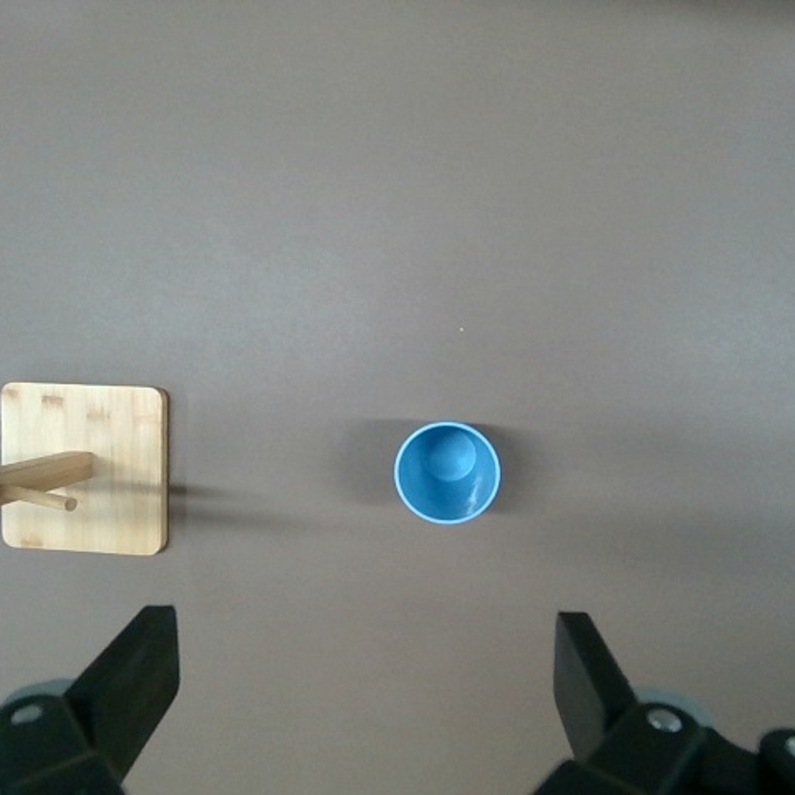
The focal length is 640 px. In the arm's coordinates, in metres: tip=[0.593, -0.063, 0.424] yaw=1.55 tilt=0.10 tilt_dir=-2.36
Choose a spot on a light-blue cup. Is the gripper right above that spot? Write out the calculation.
Light-blue cup: at (448, 471)
Going straight down, the gripper lands at: (432, 465)
Gap right in the image ≈ 0.014 m
Gap up in the image ≈ -0.006 m
Image right, in the arm's axes = (cos(yaw), sin(yaw)) = (cos(1.55), sin(1.55)) = (0.021, 1.000)
Image up, in the arm's axes = (-sin(yaw), cos(yaw)) = (-1.000, 0.021)
Move = gap right × image right + gap up × image up = 0.014 × (0.021, 1.000) + (-0.006) × (-1.000, 0.021) = (0.006, 0.014) m
Target = tip + move = (0.593, -0.063) + (0.006, 0.014) = (0.599, -0.049) m
Distance to move = √(0.006² + 0.014²) = 0.015 m
Lined up (within 0.02 m)? 0.015 < 0.02, so yes
